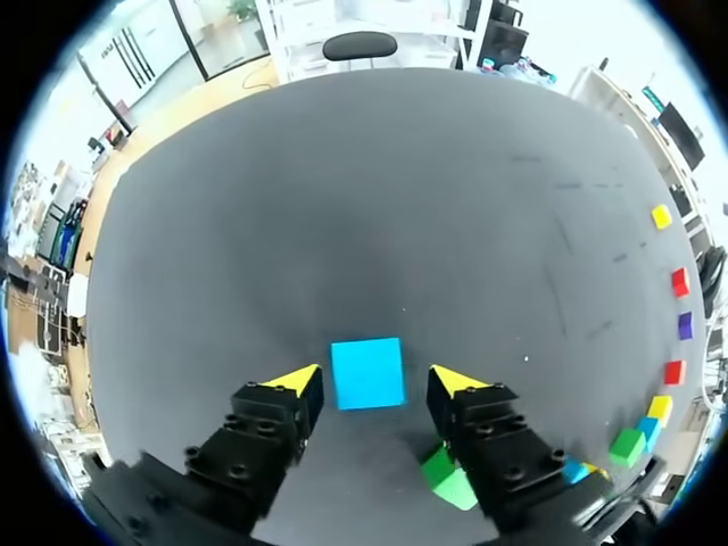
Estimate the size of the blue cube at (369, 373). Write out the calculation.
Actual size ~ 2.9 cm
Endpoints: (333, 377), (403, 371)
Apparent size = sqrt((403 - 333)**2 + (377 - 371)**2) = 70 px
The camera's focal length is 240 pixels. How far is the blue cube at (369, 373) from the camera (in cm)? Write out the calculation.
Depth = focal length * actual size / apparent size = 240 * 2.9 / 70 = 9.9 cm
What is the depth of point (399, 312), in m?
0.131
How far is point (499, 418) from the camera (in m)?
0.065
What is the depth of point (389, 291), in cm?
13.5
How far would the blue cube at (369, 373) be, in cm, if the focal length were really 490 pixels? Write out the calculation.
Depth = focal length * actual size / apparent size = 490 * 2.9 / 70 = 20.3 cm
